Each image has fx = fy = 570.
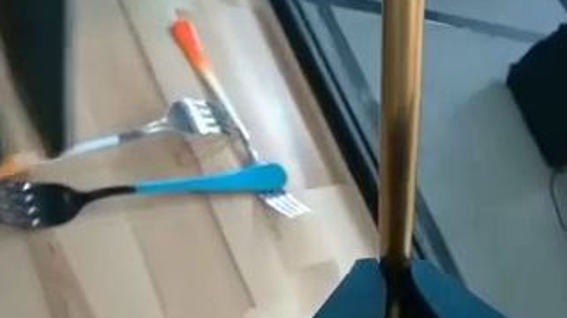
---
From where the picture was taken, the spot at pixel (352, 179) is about 45.4 cm away.
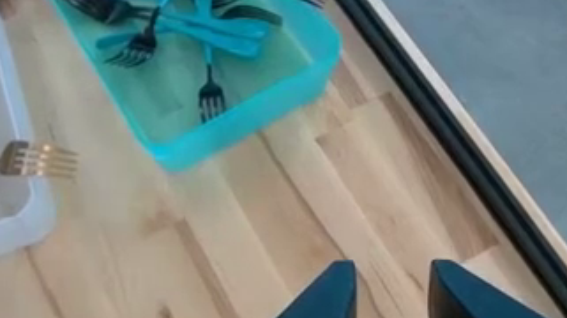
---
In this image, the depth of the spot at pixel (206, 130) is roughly 47.1 cm.
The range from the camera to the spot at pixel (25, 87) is 55.2 cm.
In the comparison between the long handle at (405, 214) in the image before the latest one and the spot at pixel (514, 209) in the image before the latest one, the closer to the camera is the long handle at (405, 214) in the image before the latest one.
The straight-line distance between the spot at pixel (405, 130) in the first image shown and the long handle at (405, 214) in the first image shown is 1.5 cm.
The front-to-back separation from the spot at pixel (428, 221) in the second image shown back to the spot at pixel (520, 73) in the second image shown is 108.2 cm.
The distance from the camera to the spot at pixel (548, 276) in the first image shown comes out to 198.0 cm.
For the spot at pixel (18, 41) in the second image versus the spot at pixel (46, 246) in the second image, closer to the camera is the spot at pixel (46, 246) in the second image.
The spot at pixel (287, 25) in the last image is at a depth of 56.6 cm.
